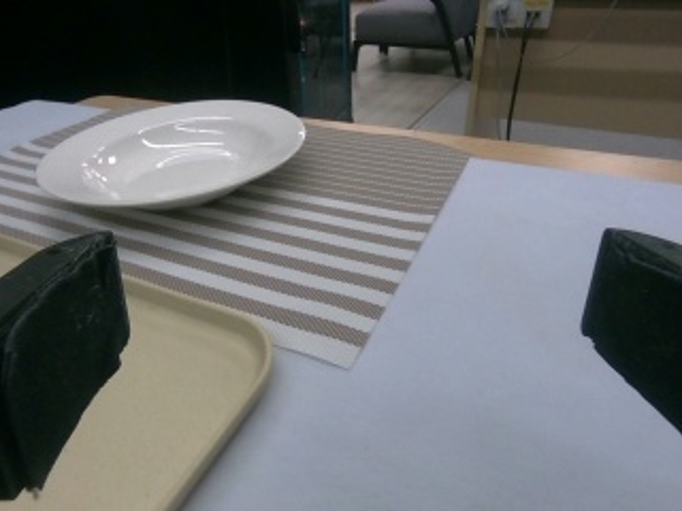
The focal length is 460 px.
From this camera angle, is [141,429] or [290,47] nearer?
[141,429]

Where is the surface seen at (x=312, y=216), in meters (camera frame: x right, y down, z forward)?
(-0.021, -0.029, 0.341)

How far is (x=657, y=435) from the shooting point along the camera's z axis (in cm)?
18.8

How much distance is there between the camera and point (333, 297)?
10.44 inches

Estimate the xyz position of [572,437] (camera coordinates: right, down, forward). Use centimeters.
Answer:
(9.2, 7.3, 18.9)

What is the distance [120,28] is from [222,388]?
1227mm

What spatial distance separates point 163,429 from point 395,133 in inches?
16.07

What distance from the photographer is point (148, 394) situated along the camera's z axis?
0.682 ft

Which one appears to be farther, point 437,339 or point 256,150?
point 256,150

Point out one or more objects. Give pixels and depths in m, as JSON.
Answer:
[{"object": "plate", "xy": [173, 150], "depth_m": 0.427}]

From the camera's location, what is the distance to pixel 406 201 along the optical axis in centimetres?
35.4

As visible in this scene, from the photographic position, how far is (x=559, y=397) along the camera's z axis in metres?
0.205

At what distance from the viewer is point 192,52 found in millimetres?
1326

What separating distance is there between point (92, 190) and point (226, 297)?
0.162m

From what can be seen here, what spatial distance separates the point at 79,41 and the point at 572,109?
1.316 meters

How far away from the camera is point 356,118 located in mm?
2616

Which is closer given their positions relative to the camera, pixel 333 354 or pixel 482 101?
pixel 333 354

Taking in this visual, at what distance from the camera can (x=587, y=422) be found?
0.636 feet
